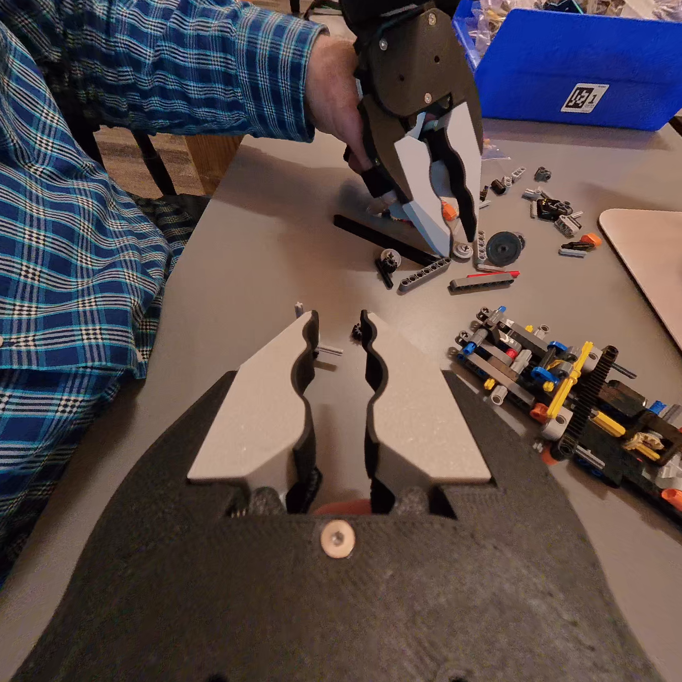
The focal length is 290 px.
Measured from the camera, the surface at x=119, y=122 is 0.293 m away.
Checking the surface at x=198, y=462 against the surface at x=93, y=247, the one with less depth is the surface at x=198, y=462.
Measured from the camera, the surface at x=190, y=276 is 0.235 m away.
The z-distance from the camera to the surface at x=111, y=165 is 1.491 m.
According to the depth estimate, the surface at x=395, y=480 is 0.071 m from the camera.
